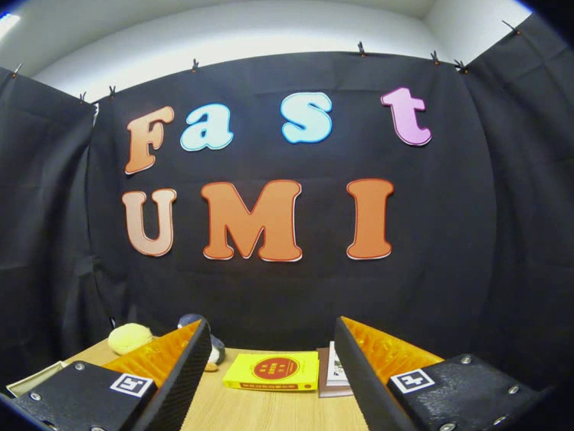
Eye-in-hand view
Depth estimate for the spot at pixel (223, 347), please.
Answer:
68.9 centimeters.
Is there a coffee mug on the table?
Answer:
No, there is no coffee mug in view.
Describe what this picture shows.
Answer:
A gripper with two orange-and-black fingers faces a wooden table holding a yellow box or book and a few other items, in front of a black curtain with colourful letters spelling "Fast UMI".
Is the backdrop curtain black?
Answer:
Yes, it's black.
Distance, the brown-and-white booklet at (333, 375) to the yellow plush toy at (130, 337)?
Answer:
63.6 centimeters.
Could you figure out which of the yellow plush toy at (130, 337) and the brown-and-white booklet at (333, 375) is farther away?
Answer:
The yellow plush toy.
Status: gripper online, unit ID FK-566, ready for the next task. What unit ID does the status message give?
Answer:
FK-566
